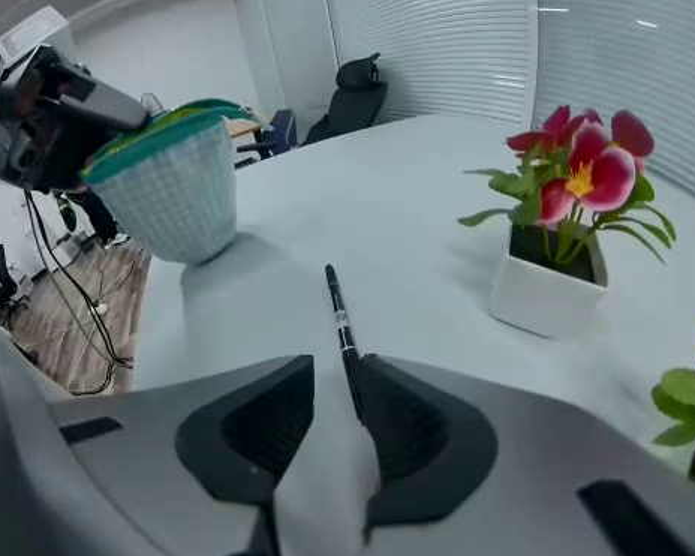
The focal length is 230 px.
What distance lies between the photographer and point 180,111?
13.5 cm

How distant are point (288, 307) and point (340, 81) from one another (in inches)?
50.30

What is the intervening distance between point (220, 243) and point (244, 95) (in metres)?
3.330

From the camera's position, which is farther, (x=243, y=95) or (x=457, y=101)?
(x=243, y=95)

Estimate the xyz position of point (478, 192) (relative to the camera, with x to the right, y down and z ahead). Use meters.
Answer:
(0.192, -0.118, 0.288)

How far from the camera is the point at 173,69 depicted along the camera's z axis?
1.625 m

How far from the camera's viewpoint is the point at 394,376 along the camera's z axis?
87 millimetres

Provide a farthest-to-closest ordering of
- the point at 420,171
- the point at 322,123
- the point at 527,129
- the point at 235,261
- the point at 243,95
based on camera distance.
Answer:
the point at 243,95, the point at 322,123, the point at 527,129, the point at 420,171, the point at 235,261

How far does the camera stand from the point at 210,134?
0.157 m

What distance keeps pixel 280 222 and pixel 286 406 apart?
0.269 meters

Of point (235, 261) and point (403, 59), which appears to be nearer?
point (235, 261)

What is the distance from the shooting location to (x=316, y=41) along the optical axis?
0.995 metres

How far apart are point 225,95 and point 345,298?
11.342 feet

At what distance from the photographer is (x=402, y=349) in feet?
0.523

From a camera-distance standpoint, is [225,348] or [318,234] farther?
[318,234]

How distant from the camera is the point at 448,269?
0.203 metres

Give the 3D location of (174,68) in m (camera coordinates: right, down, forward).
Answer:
(-2.147, -2.513, 1.623)

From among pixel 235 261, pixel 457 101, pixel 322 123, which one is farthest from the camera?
pixel 322 123

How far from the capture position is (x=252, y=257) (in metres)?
0.261

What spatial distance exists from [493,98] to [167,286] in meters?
0.996

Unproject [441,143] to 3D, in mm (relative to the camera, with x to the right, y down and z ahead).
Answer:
(228, -314, 460)

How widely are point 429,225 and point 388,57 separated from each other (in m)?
1.059

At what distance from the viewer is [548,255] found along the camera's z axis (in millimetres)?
104
